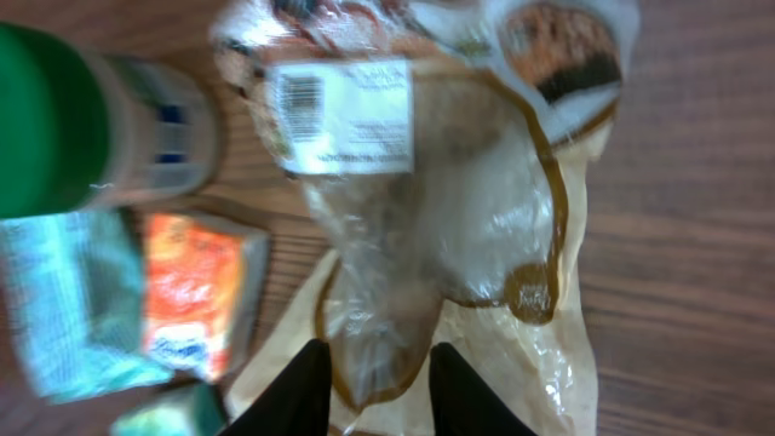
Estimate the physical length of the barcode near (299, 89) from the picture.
Around 2.2 centimetres.
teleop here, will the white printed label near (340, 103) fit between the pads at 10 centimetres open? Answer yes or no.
Yes.
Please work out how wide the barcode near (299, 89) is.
Around 1.4 centimetres.
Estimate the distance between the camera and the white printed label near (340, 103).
Around 13.4 centimetres.
